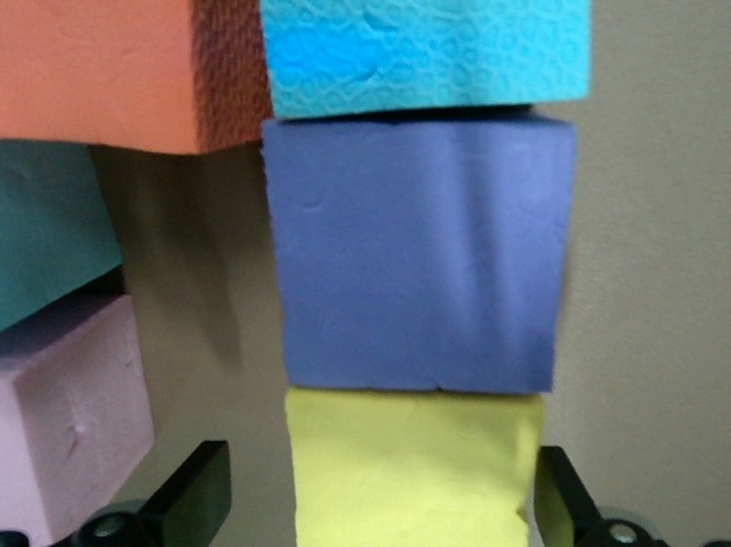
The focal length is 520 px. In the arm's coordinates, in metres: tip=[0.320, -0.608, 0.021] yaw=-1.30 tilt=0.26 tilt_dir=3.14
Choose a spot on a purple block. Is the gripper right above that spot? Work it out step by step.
Purple block: at (419, 264)
Where the gripper would land: (384, 471)
Error right in the image ~ 0.015 m
Error up in the image ~ 0.079 m
Image right, in the arm's axes = (cos(yaw), sin(yaw)) = (cos(-1.30), sin(-1.30)) = (0.267, -0.964)
Image up, in the arm's axes = (-sin(yaw), cos(yaw)) = (0.964, 0.267)
Move = error right * image right + error up * image up = 0.015 * (0.267, -0.964) + 0.079 * (0.964, 0.267) = (0.080, 0.007) m
Target = tip + move = (0.320, -0.608) + (0.080, 0.007) = (0.400, -0.601) m
Distance to move = sqrt(0.080**2 + 0.007**2) = 0.080 m
Lined up (within 0.02 m)? 0.080 >= 0.02, so no
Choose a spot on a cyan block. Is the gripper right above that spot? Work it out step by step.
Cyan block: at (426, 30)
Where the gripper would land: (384, 471)
Error right in the image ~ 0.017 m
Error up in the image ~ 0.123 m
Image right, in the arm's axes = (cos(yaw), sin(yaw)) = (cos(-1.30), sin(-1.30)) = (0.267, -0.964)
Image up, in the arm's axes = (-sin(yaw), cos(yaw)) = (0.964, 0.267)
Move = error right * image right + error up * image up = 0.017 * (0.267, -0.964) + 0.123 * (0.964, 0.267) = (0.123, 0.016) m
Target = tip + move = (0.320, -0.608) + (0.123, 0.016) = (0.443, -0.592) m
Distance to move = sqrt(0.123**2 + 0.016**2) = 0.124 m
Lined up (within 0.02 m)? 0.124 >= 0.02, so no
